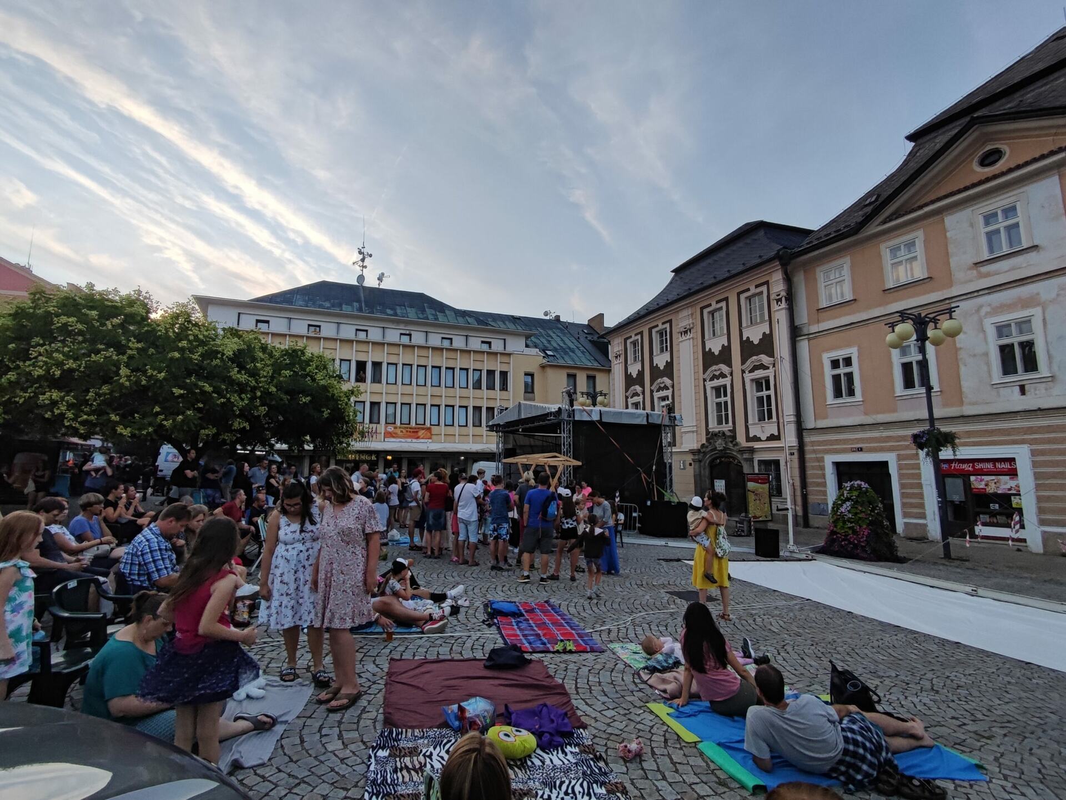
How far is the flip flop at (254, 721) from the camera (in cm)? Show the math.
Opposite edges: (234, 721), (277, 720)
True size: about 31.5 cm
Size in pixels = sqrt((277 - 234)^2 + (721 - 720)^2) = 43 px
Focal length: about 530 px
Distance from the camera = focal length * true size / size in pixels = 530 * 31.5 / 43 = 388.3 cm
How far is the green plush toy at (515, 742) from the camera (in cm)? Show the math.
Opposite edges: (487, 737), (535, 737)
True size: about 32.0 cm
Size in pixels = 535 - 487 = 48 px
Distance from the camera = focal length * true size / size in pixels = 530 * 32.0 / 48 = 353.3 cm
